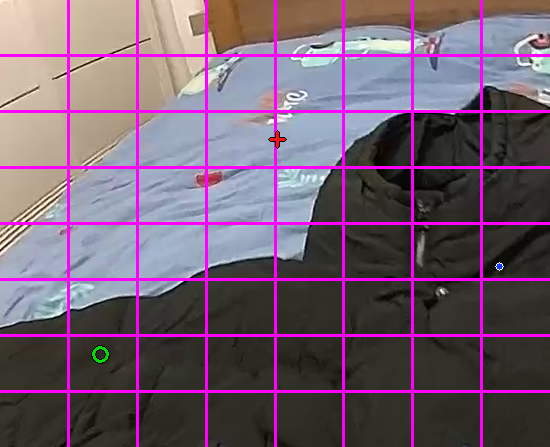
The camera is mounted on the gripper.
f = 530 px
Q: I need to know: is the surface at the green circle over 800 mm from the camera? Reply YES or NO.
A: NO.
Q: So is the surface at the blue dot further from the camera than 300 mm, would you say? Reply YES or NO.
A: YES.
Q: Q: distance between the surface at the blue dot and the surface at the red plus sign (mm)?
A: approx 611 mm
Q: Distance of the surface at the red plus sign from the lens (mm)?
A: I'd say 990 mm.
